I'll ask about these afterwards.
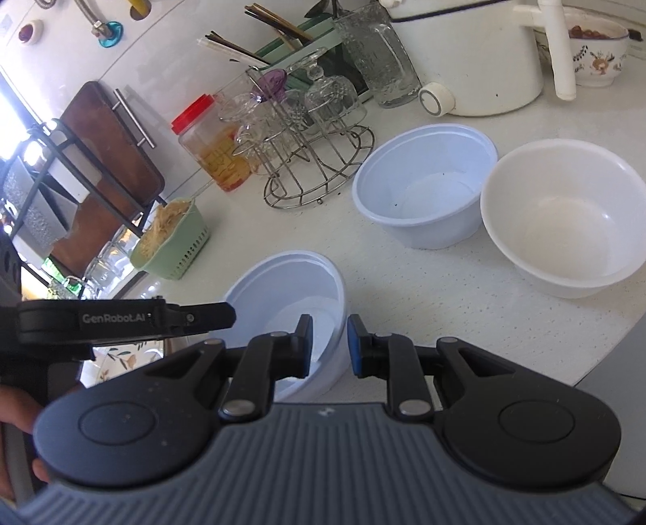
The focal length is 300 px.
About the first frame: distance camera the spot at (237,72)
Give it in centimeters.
46.4 cm
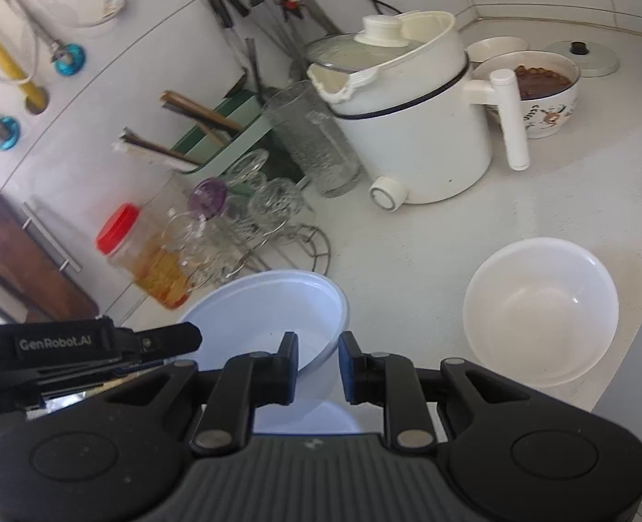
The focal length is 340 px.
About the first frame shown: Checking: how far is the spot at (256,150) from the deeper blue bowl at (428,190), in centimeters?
22.6 cm
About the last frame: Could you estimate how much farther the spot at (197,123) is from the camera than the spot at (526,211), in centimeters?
16.1 cm
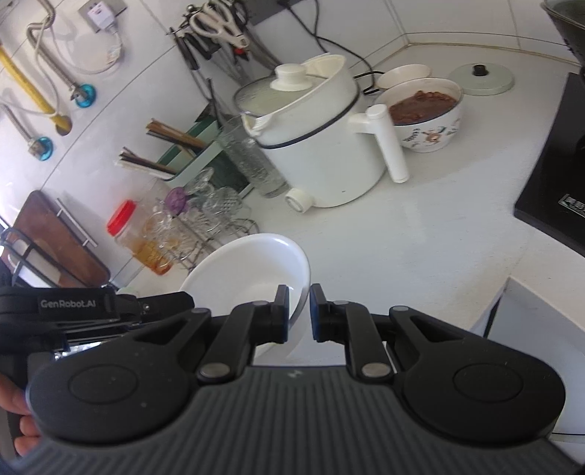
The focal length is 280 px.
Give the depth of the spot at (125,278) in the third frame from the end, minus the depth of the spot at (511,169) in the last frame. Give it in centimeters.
23.4 cm
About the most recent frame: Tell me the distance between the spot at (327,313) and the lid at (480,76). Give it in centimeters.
57.2 cm
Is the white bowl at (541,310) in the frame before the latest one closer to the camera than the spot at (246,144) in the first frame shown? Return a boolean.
true
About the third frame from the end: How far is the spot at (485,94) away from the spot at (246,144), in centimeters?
29.5 cm
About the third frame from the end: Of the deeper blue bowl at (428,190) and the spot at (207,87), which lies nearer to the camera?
the deeper blue bowl at (428,190)
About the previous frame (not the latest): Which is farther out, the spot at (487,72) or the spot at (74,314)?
the spot at (74,314)
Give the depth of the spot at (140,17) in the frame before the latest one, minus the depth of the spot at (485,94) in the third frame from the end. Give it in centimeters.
12.1 cm
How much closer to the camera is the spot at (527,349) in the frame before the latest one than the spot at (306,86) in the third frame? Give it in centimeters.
9.3 cm
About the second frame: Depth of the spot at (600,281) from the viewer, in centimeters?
18.3 cm
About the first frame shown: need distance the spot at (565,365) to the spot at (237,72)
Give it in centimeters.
60.2 cm
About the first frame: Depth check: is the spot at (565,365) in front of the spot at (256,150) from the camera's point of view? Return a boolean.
true
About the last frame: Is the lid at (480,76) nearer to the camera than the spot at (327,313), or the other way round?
the spot at (327,313)
